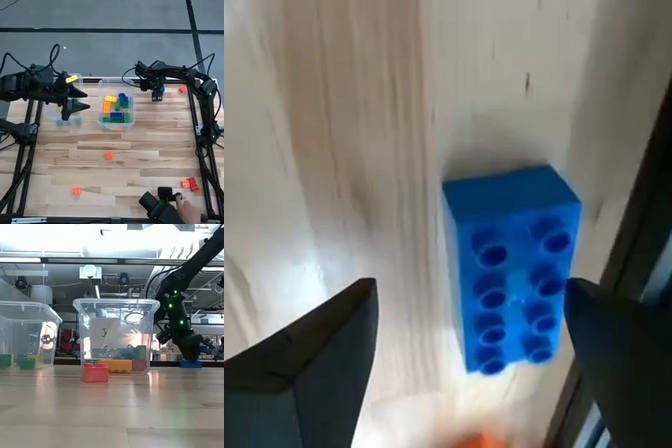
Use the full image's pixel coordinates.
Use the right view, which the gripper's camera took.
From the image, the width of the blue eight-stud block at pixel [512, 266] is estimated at 31 mm.
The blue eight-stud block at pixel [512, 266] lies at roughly 106 mm from the camera.
